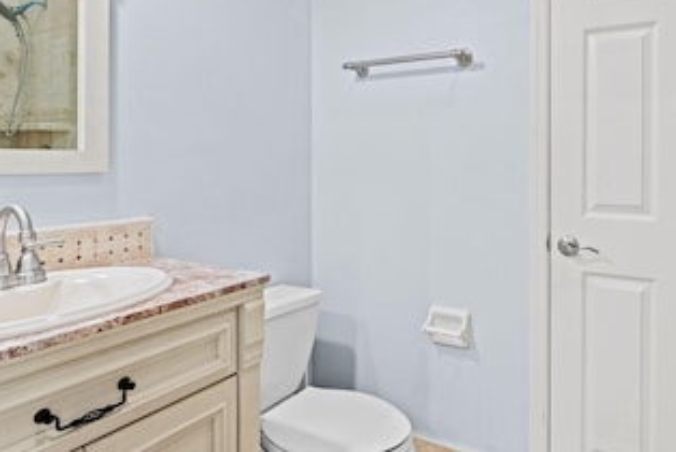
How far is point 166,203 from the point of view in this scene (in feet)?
5.78

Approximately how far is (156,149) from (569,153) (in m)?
1.25

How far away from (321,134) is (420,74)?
20.0 inches

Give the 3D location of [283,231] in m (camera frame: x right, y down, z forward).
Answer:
(-0.18, 0.00, 2.14)

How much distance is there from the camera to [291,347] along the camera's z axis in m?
1.83

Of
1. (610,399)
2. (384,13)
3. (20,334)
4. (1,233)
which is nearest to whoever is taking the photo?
(20,334)

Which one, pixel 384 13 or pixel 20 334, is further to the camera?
pixel 384 13

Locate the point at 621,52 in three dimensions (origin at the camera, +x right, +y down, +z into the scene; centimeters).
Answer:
(84, -51, 141)

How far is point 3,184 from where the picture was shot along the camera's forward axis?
57.1 inches

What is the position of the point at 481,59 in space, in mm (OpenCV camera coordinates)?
(489, -566, 1704)

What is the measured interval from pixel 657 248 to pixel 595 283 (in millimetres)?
217

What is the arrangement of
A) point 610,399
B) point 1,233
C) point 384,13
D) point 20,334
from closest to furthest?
point 20,334
point 1,233
point 610,399
point 384,13

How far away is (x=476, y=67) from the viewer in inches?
67.7

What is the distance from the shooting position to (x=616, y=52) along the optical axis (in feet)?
4.64

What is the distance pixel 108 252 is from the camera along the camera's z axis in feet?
5.28

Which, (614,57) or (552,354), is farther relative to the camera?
(552,354)

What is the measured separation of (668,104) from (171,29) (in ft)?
4.91

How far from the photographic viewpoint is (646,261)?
1.44m

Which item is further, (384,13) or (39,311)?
(384,13)

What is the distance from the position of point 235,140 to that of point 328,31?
1.93 ft

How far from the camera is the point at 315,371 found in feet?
7.56

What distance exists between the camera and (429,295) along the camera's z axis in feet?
6.40

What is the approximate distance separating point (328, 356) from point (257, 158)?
832 millimetres
